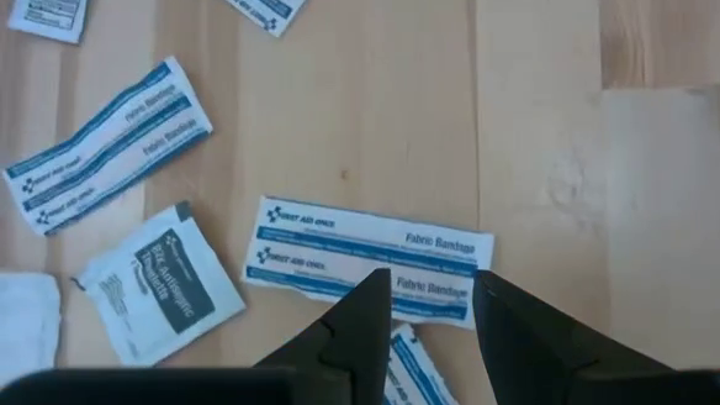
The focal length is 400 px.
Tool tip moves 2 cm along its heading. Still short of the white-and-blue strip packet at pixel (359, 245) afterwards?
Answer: yes
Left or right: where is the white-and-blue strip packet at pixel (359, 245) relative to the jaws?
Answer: left
